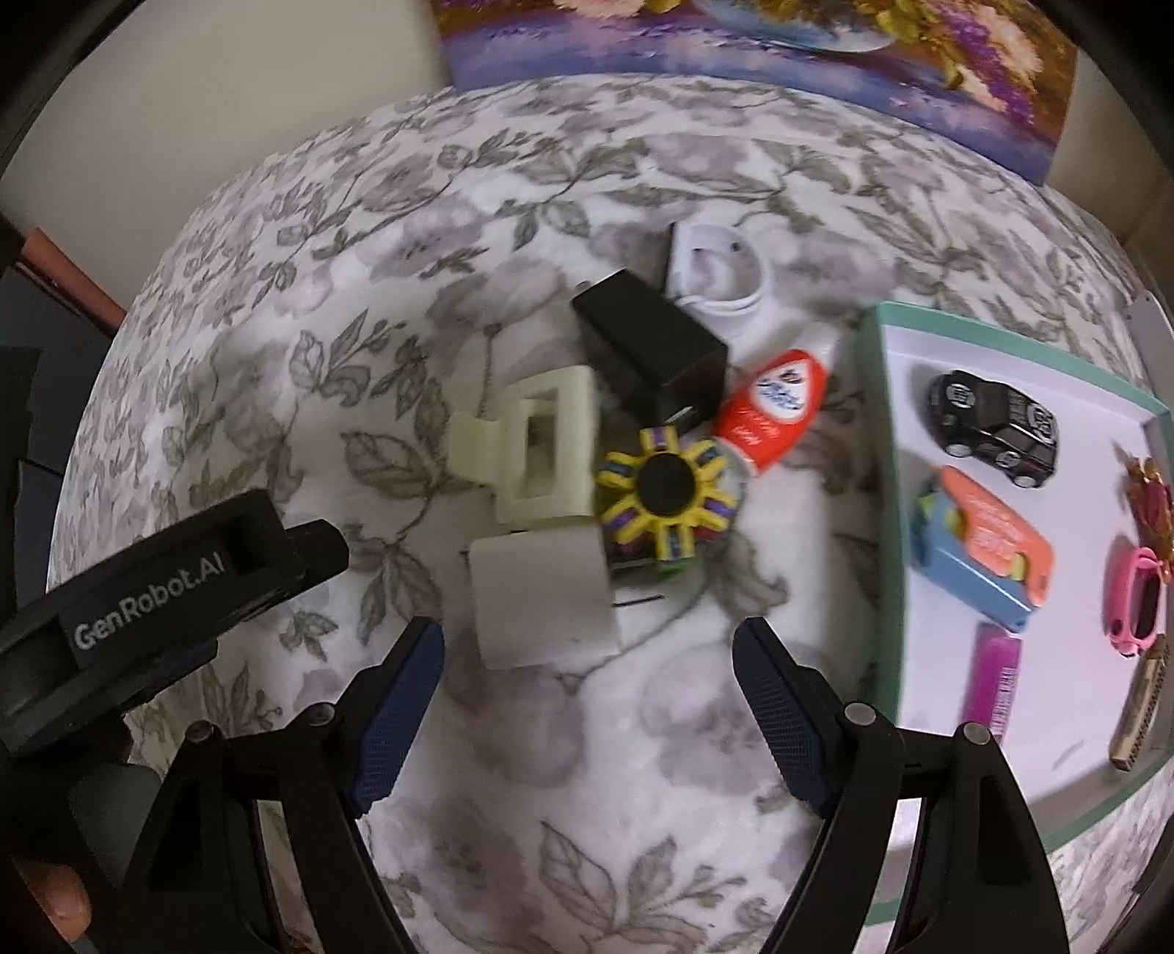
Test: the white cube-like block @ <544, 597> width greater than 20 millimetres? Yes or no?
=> yes
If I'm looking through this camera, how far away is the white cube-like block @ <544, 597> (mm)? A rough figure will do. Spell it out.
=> one hundred twenty-nine millimetres
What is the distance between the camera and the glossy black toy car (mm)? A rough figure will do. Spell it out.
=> one hundred twenty-five millimetres
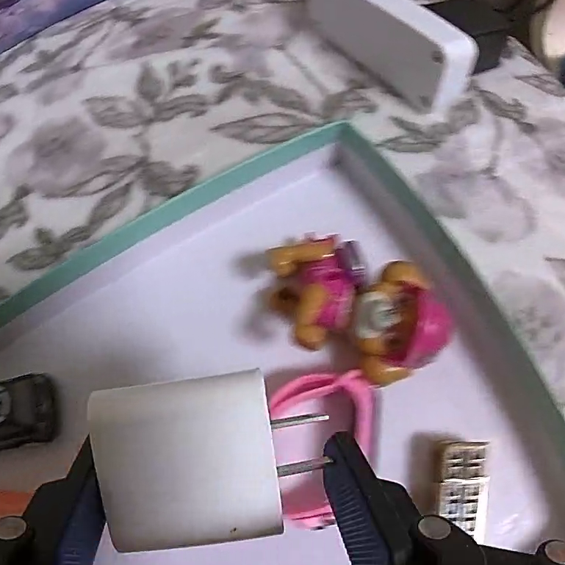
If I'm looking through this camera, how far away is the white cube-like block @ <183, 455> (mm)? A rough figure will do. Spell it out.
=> ninety-seven millimetres
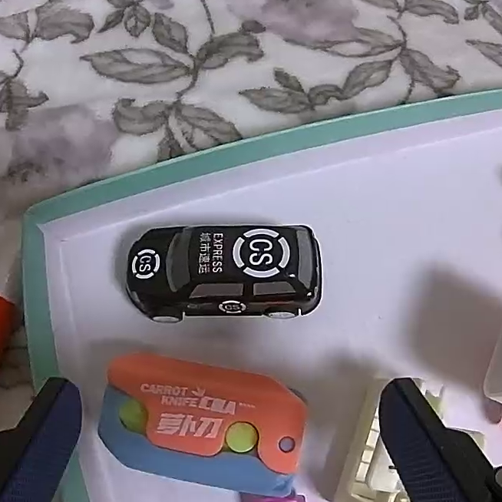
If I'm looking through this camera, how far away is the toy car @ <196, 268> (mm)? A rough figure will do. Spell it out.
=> one hundred fifty-nine millimetres
